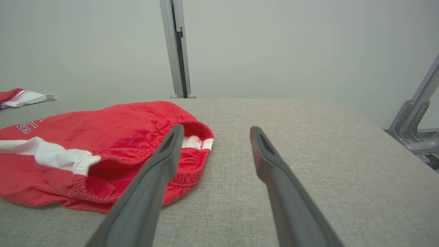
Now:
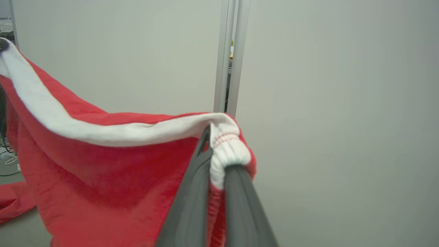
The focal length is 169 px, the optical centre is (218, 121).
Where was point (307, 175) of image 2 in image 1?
[262, 43]
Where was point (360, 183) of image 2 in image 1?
[306, 39]
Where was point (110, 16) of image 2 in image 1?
out of view
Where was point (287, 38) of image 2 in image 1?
out of view
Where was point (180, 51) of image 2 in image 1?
out of view
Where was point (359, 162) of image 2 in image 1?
[304, 18]
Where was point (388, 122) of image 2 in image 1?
out of view
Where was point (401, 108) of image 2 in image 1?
out of view
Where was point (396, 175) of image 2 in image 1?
[335, 25]
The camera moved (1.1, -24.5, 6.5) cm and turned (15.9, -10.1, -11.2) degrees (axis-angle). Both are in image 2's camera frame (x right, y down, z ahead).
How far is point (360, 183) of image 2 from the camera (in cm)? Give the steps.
Same point in image 1: (306, 39)
Lens distortion: too large to triangulate
Estimated depth ≈ 51.2 cm
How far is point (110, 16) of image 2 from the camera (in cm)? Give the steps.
Same point in image 1: out of view, so can't triangulate
Estimated depth ≈ 57.5 cm
